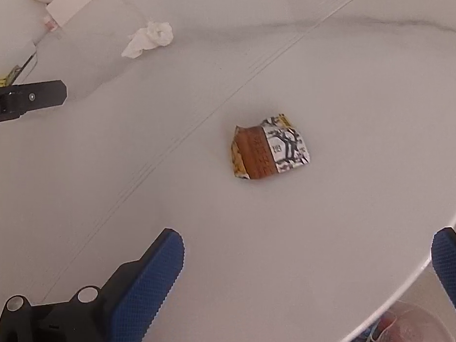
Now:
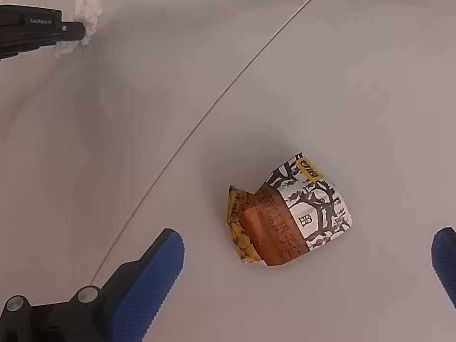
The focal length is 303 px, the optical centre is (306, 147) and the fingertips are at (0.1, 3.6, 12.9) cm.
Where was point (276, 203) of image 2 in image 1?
[260, 134]
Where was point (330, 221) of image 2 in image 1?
[293, 153]
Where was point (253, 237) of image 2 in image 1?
[243, 155]
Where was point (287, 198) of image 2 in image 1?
[267, 133]
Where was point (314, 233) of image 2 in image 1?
[282, 160]
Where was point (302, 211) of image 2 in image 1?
[275, 142]
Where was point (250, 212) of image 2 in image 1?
[242, 136]
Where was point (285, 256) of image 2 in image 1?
[261, 172]
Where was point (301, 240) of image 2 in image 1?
[272, 162]
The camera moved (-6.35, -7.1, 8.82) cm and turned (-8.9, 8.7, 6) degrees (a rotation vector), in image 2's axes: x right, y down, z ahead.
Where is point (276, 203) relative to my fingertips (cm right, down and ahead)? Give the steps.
Same point in image 1: (260, 134)
Lens distortion: small
Corrected for the turn = (260, 134) rotated by (8.9, -8.7, -6) degrees = (206, 92)
Parallax in y = 92 - 203 = -111 px
Pixels from centre = 92 - 147 = -55 px
Depth = (focal length * move down - pixels from centre * move ahead) / parallax = (303 * (-7.1) - (-55) * 8.82) / (-111) = (-2151.3 - (-485.1)) / (-111) = -1666.2 / (-111) = 15.0 cm
Right of the camera = (x - centre x) * depth / focal length = (276 - 306) * 15.0 / 303 = -1.5 cm
Down from the camera = (y - centre y) * depth / focal length = (203 - 147) * 15.0 / 303 = 2.8 cm
From the fingertips = (right, down, depth) - fingertips = (-1.5, 2.8, 15.0) - (0.1, 3.6, 12.9) = (-1.6, -0.8, 2.1) cm
Between the fingers? no
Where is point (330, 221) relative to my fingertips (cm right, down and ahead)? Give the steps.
Same point in image 1: (293, 153)
Lens distortion: small
Corrected for the turn = (293, 153) rotated by (8.9, -8.7, -6) degrees = (244, 109)
Parallax in y = 109 - 221 = -112 px
Pixels from centre = 109 - 147 = -38 px
Depth = (focal length * move down - pixels from centre * move ahead) / parallax = (303 * (-7.1) - (-38) * 8.82) / (-112) = (-2151.3 - (-335.16)) / (-112) = -1816.14 / (-112) = 16.2 cm
Right of the camera = (x - centre x) * depth / focal length = (330 - 306) * 16.2 / 303 = 1.3 cm
Down from the camera = (y - centre y) * depth / focal length = (221 - 147) * 16.2 / 303 = 4.0 cm
From the fingertips = (right, down, depth) - fingertips = (1.3, 4.0, 16.2) - (0.1, 3.6, 12.9) = (1.2, 0.4, 3.3) cm
Between the fingers? no
